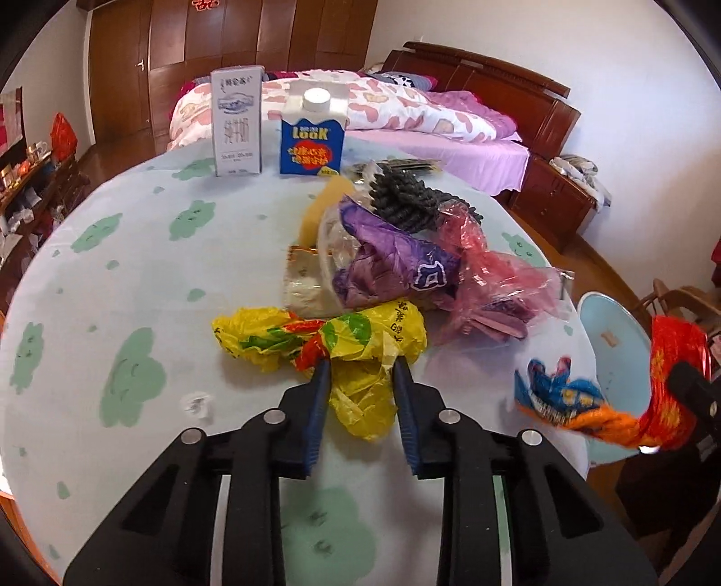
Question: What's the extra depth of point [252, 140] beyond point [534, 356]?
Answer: 0.089 m.

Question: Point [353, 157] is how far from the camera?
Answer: 0.334 m.

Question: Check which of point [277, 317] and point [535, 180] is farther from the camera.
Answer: Point [535, 180].

